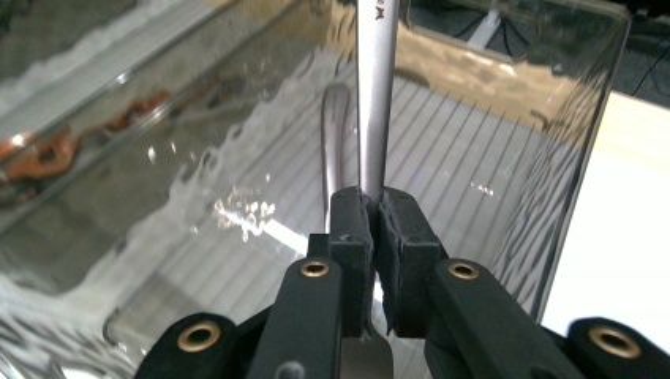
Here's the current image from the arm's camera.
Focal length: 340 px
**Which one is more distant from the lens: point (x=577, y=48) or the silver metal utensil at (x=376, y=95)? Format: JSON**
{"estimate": "point (x=577, y=48)"}

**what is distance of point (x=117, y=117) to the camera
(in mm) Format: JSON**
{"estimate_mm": 154}

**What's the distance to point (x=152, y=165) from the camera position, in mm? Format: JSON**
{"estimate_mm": 182}

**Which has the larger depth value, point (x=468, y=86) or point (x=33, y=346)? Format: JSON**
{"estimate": "point (x=468, y=86)"}

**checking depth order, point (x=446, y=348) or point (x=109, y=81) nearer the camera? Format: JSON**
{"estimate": "point (x=446, y=348)"}

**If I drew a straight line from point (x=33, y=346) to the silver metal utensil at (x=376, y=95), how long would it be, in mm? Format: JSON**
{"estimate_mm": 197}

